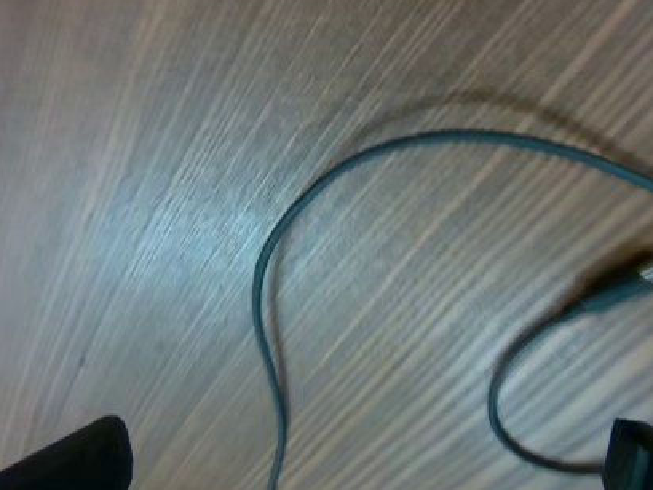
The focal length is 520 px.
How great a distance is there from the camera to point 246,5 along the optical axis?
0.597ft

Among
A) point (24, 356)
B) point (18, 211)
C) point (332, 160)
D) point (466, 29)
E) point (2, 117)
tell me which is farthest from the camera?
point (24, 356)

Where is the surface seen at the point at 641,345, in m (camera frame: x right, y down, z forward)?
(0.133, 0.042, 0.205)

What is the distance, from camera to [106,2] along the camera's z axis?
195 mm

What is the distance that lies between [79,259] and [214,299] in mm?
69

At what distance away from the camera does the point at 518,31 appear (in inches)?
6.41

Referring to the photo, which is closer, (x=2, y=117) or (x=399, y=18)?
(x=399, y=18)

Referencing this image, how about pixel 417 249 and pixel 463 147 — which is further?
pixel 417 249

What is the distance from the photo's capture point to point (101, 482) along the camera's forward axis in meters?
0.087

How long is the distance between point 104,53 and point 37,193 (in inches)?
3.13

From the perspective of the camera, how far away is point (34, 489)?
7.2 cm

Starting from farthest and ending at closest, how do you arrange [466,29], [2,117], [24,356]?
[24,356]
[2,117]
[466,29]

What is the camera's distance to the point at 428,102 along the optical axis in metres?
0.181

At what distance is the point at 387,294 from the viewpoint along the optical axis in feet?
0.737

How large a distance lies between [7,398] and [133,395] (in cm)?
9.0

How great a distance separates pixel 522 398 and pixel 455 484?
7.4 centimetres

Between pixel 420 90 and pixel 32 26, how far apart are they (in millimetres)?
148

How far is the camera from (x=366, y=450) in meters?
0.277

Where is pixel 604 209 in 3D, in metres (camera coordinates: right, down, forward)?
(0.103, -0.013, 0.182)

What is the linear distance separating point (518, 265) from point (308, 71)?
110 millimetres

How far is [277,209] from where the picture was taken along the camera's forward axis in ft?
0.716

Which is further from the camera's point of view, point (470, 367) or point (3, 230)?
point (3, 230)

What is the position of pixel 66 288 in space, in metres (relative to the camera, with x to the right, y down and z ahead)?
(-0.129, 0.022, 0.271)
